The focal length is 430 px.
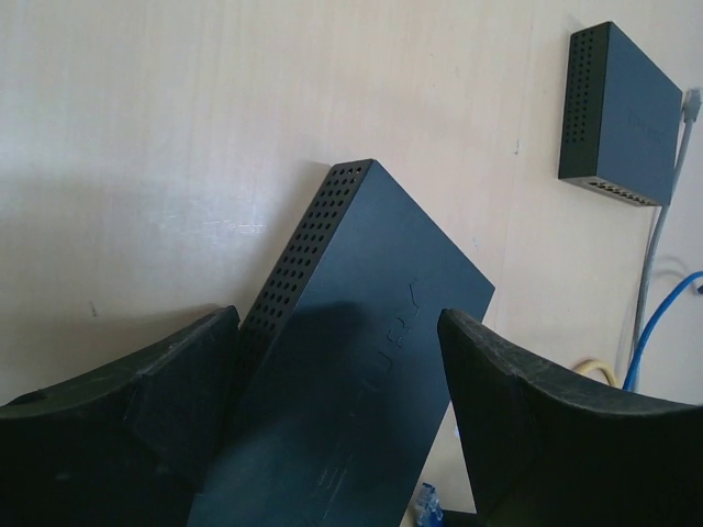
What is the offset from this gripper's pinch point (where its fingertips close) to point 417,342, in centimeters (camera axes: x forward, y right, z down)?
(2.6, 3.2, 1.3)

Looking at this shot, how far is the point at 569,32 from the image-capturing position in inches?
11.26

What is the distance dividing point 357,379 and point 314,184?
7.6 cm

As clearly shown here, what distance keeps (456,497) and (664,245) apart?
362 millimetres

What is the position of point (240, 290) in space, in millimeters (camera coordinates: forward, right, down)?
(154, -41, 7)

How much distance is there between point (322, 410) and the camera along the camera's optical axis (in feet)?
0.48

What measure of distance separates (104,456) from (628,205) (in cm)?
42.6

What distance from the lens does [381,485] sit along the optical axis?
0.558 feet

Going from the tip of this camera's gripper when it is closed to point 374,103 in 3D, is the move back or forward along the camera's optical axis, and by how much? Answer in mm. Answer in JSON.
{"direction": "forward", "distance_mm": 36}

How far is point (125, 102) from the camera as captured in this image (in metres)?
0.13

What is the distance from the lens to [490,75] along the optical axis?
0.23 meters

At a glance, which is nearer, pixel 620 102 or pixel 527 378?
pixel 527 378

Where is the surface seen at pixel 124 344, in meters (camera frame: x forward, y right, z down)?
(0.131, -0.071, 0.023)

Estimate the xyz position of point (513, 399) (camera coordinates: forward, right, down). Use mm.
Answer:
(82, 31, 25)

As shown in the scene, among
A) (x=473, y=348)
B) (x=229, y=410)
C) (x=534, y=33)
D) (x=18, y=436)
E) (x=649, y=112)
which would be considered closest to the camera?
(x=18, y=436)

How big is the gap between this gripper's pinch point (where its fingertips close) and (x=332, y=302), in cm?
0.6

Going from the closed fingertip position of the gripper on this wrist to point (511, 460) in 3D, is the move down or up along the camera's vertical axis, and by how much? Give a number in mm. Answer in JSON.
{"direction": "down", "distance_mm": 21}

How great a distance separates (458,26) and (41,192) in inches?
7.83

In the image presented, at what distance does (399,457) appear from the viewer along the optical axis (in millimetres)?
175

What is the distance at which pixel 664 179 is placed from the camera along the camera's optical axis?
0.35m

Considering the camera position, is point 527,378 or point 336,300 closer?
point 527,378

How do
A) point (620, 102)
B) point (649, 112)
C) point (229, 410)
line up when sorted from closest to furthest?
1. point (229, 410)
2. point (620, 102)
3. point (649, 112)

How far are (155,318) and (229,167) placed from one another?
0.184 ft

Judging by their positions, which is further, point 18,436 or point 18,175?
point 18,175

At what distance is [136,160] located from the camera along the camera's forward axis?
129 mm

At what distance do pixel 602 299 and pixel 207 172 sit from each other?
339mm

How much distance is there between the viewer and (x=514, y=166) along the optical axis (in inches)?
10.14
